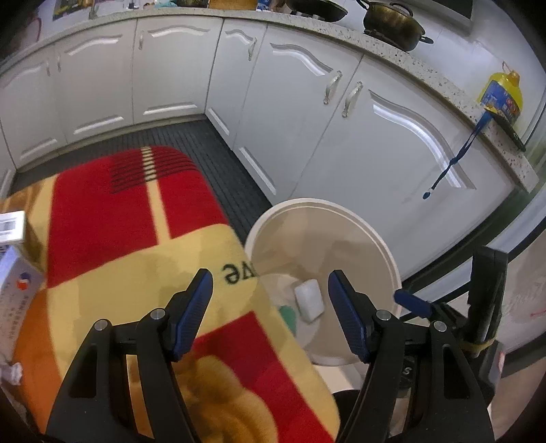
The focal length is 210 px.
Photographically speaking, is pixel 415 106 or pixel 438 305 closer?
pixel 438 305

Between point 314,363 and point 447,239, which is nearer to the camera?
point 314,363

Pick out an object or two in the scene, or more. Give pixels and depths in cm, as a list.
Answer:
- black ribbed mat [211,143]: 108.9 cm
- white foam block [308,299]: 42.8 cm
- crumpled green wad [286,311]: 45.1 cm
- round cream bin [347,250]: 40.0 cm

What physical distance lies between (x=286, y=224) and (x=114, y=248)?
0.273 meters

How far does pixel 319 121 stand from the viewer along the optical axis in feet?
1.772

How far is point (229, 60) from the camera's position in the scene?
79.6 centimetres

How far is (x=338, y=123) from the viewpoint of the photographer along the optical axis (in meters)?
0.492

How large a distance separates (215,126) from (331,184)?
0.840m

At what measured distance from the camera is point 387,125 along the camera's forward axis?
1.253ft

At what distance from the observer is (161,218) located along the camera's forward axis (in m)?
0.177

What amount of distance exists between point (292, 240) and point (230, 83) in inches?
34.33

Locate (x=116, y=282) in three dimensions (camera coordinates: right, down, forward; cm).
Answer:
(-12.2, 4.7, 13.0)

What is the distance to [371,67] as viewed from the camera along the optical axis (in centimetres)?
34.7

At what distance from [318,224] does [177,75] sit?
1143 millimetres

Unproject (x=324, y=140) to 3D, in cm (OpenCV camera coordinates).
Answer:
(15.5, -23.4, 55.2)

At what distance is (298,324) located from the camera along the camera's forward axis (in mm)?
443

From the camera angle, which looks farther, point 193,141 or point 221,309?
point 193,141

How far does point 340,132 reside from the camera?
498 millimetres
